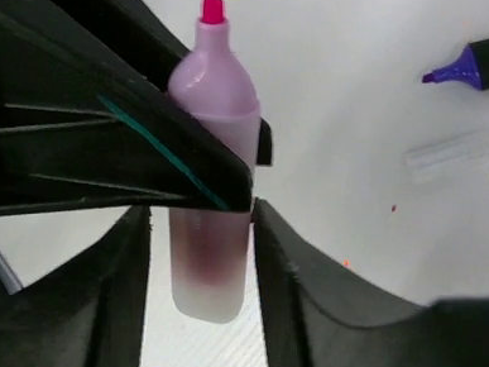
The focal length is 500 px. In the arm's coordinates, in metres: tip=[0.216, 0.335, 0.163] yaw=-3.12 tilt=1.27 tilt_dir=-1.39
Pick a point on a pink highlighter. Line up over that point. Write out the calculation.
Pink highlighter: pixel (211, 85)
Going straight down, the gripper lands at: (201, 213)
Error right in the picture ≈ 0.023 m
Error up in the picture ≈ 0.019 m
Picture right, in the arm's axes = (cos(yaw), sin(yaw)) = (cos(-3.12), sin(-3.12)) = (-1.000, -0.022)
Picture up, in the arm's axes = (-sin(yaw), cos(yaw)) = (0.022, -1.000)
Move = error right × picture right + error up × picture up = 0.023 × (-1.000, -0.022) + 0.019 × (0.022, -1.000) = (-0.023, -0.020) m
New position = tip + move = (0.216, 0.335) + (-0.023, -0.020) = (0.193, 0.315) m
Distance to move = √((-0.023)² + (-0.020)²) = 0.030 m
Lined up before the move (within 0.02 m)? 0.030 ≥ 0.02, so no
